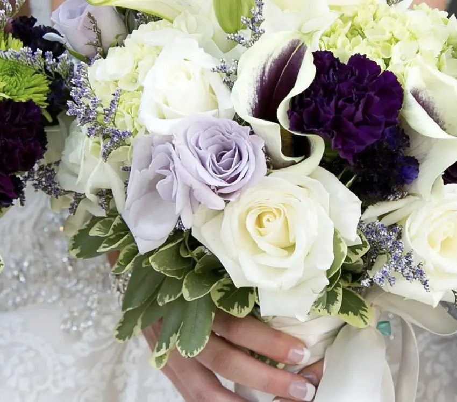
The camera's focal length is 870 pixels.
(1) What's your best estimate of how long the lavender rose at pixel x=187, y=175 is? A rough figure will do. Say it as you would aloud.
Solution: eight centimetres
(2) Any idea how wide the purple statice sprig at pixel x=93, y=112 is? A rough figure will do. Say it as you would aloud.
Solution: three centimetres
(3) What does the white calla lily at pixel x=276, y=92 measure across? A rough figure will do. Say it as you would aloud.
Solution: four centimetres
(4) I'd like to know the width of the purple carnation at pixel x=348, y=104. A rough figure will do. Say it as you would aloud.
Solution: six centimetres
